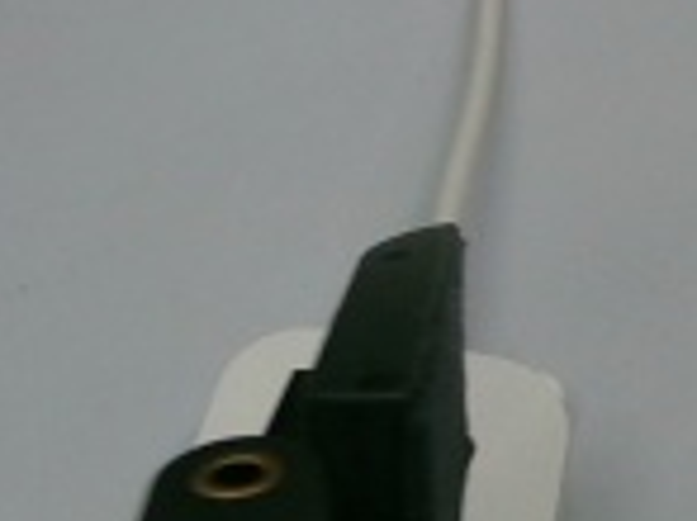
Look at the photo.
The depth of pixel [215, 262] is twenty-six centimetres.
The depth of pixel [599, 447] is twenty-two centimetres.
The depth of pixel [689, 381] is twenty-three centimetres.
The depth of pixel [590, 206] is twenty-six centimetres.
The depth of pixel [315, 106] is thirty centimetres.
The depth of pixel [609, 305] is twenty-four centimetres.
